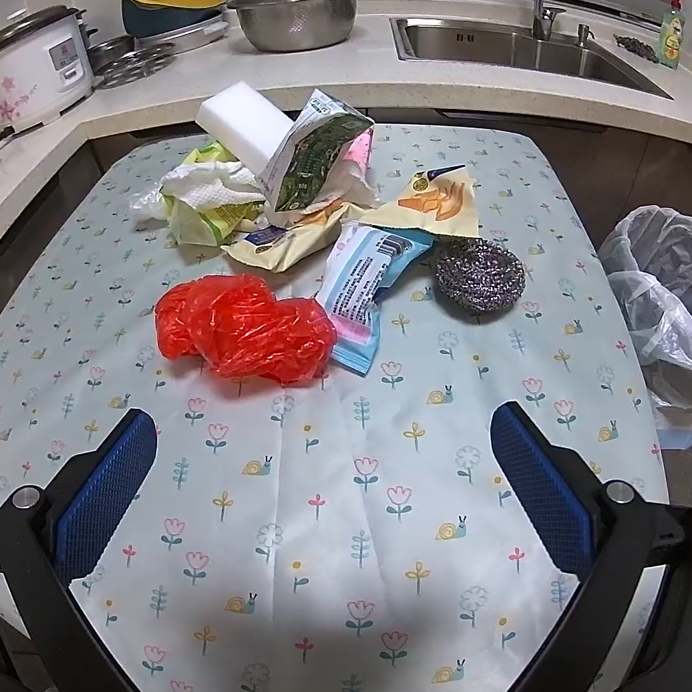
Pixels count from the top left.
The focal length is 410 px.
If I flick the red plastic bag at (224, 319) sideways toward whichever left-or-right border of the image is farthest, does it go left or right?
right
Going by the picture, should the white flower-printed rice cooker at (35, 72) be shifted left or right to make it less off-centre?
right
